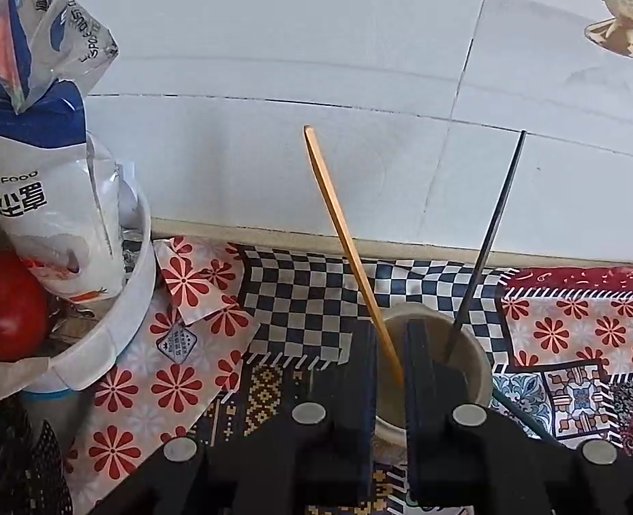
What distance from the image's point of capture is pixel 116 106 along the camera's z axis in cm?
28.5

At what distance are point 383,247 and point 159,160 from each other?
0.674 ft

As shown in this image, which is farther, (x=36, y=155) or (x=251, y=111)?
(x=251, y=111)

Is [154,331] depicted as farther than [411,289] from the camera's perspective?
No

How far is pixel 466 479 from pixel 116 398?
306 millimetres

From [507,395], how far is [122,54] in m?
0.404

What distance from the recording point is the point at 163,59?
0.253 metres

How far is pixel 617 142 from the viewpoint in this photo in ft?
0.824

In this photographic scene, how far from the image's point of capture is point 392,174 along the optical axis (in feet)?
1.015

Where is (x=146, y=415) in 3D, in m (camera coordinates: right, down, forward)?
(-0.136, 0.122, 0.292)

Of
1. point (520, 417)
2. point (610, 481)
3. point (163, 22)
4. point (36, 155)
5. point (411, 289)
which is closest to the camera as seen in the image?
point (610, 481)

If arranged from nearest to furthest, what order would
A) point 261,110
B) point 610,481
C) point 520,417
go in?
point 610,481, point 261,110, point 520,417

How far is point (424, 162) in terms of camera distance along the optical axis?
0.973ft

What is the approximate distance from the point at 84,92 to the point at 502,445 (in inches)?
8.29

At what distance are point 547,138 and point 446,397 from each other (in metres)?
0.253

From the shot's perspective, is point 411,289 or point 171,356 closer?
point 171,356

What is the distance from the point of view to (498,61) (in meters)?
0.226

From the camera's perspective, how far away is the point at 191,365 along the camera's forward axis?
326 millimetres

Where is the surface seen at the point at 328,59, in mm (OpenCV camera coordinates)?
(4, -124, 243)

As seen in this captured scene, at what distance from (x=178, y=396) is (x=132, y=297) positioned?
0.301 ft

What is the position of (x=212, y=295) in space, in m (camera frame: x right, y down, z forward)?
(-0.083, 0.030, 0.324)

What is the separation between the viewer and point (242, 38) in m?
0.238

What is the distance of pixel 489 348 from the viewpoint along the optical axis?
343 millimetres
